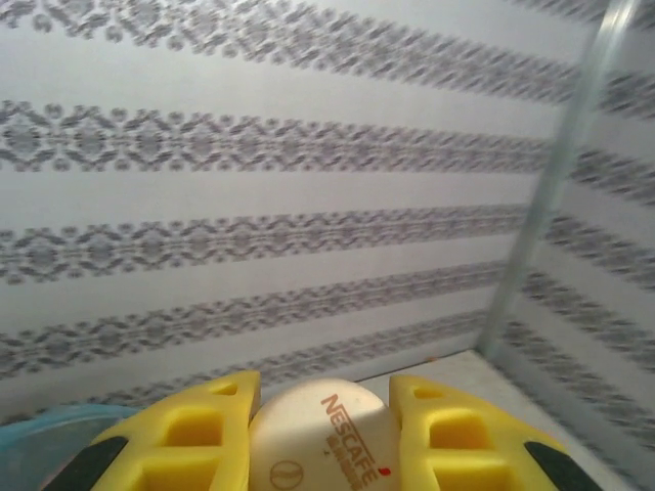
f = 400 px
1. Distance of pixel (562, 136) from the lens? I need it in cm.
That's 78.9 centimetres.
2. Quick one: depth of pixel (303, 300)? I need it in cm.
Around 68.0 centimetres.
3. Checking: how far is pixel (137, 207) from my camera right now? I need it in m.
Somewhere near 0.485 metres.
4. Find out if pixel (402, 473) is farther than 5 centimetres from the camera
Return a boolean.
true
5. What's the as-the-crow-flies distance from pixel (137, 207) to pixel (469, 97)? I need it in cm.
~52.7 centimetres
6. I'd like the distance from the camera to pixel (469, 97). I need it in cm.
The camera is 64.8 centimetres from pixel (469, 97).
